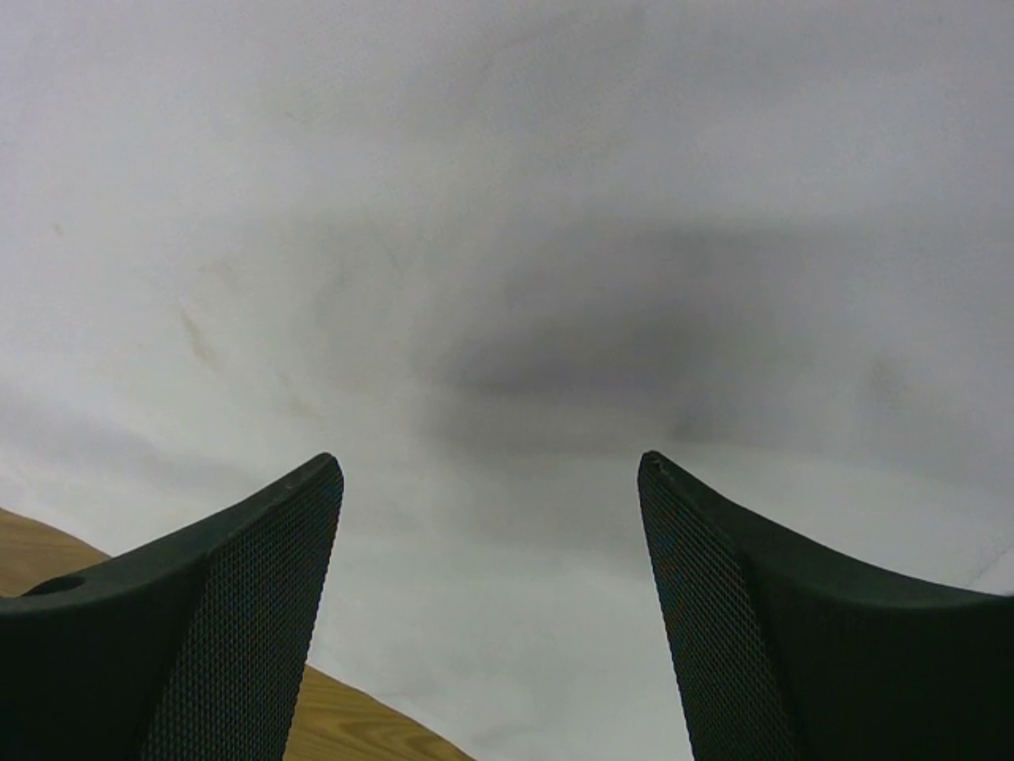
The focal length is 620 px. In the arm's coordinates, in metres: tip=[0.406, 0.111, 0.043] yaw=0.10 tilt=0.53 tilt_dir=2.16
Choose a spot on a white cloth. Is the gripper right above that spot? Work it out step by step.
White cloth: at (484, 252)
Where the gripper would land: (513, 418)
Error right in the picture ≈ -0.006 m
Error up in the picture ≈ 0.046 m
Picture right, in the arm's axes = (cos(yaw), sin(yaw)) = (cos(0.10), sin(0.10)) = (0.995, 0.100)
Picture up, in the arm's axes = (-sin(yaw), cos(yaw)) = (-0.100, 0.995)
Move = error right × picture right + error up × picture up = -0.006 × (0.995, 0.100) + 0.046 × (-0.100, 0.995) = (-0.011, 0.045) m
Goal = tip + move = (0.406, 0.111) + (-0.011, 0.045) = (0.395, 0.156) m
Distance to move = √((-0.011)² + 0.045²) = 0.046 m
Lined up (within 0.02 m)? 0.046 ≥ 0.02, so no
